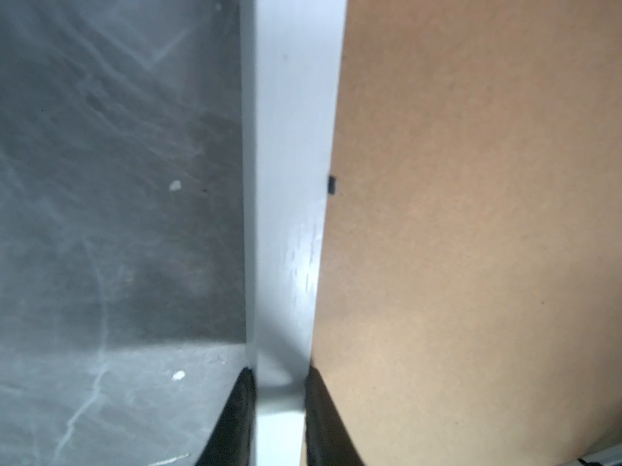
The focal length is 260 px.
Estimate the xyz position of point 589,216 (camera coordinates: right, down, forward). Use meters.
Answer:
(0.108, -0.006, 0.116)

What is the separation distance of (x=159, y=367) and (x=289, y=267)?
0.235 feet

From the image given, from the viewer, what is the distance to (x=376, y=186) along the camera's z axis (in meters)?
0.080

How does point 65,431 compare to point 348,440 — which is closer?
point 348,440

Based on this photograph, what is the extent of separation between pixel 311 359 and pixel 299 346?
2.1 centimetres

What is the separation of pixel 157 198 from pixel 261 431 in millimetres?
83

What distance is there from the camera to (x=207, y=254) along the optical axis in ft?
0.279

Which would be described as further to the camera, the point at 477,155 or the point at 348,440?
the point at 477,155

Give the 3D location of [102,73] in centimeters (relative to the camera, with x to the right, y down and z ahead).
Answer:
(-5.2, -3.7, 5.9)

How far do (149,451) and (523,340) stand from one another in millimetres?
176

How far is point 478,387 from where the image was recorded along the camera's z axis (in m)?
0.134

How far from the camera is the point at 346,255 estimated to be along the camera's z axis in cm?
8.6

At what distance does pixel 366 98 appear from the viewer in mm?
71

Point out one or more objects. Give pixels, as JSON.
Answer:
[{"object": "rail", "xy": [288, 202]}]

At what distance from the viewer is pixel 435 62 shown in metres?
0.072

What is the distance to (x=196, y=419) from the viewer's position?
0.111m

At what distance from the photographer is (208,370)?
103 mm
